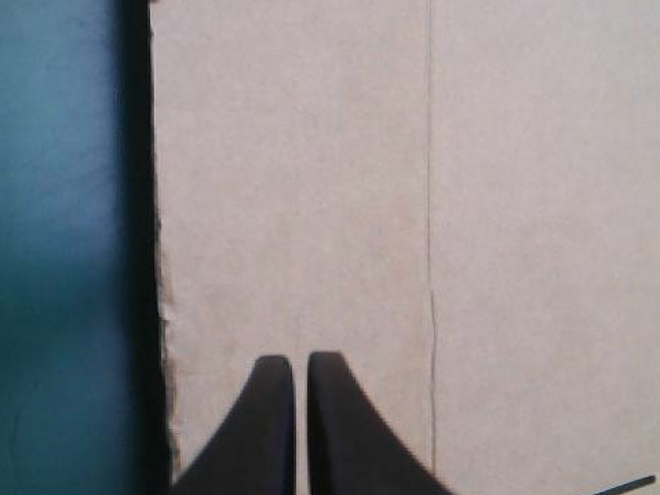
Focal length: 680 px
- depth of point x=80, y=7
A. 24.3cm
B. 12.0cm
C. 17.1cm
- C.
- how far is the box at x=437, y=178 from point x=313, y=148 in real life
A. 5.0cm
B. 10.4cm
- A.
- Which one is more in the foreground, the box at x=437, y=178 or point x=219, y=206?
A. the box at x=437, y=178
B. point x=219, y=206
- B.
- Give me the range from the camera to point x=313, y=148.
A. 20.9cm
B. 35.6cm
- A.
